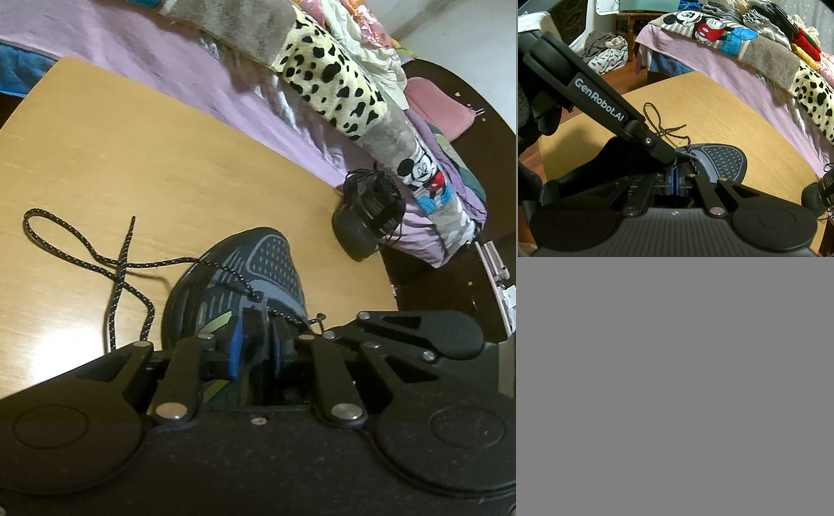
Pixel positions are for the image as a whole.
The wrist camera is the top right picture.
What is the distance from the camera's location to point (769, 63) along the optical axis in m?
0.34

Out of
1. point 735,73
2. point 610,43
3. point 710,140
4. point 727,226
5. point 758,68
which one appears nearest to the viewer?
point 727,226

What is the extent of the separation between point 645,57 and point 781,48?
0.55 metres

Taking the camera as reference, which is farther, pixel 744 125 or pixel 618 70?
pixel 618 70

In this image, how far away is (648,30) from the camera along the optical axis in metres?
0.51

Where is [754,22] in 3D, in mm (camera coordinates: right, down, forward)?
(299, -409, 360)

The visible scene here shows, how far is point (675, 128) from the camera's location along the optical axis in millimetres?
275

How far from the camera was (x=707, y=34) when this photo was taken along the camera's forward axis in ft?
1.39

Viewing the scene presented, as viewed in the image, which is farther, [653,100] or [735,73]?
[735,73]

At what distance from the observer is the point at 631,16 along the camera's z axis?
785mm

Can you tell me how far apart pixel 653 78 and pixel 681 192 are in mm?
678

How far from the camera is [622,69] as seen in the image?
1001mm

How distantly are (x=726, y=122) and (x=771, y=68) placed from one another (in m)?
0.24

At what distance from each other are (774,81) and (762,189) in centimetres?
32.0

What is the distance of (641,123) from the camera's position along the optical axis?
86 millimetres

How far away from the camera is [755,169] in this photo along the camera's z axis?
0.25m

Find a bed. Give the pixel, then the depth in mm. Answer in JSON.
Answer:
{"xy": [695, 59], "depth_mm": 493}

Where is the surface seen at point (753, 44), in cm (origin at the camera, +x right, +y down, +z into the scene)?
(25.0, -27.8, 34.5)
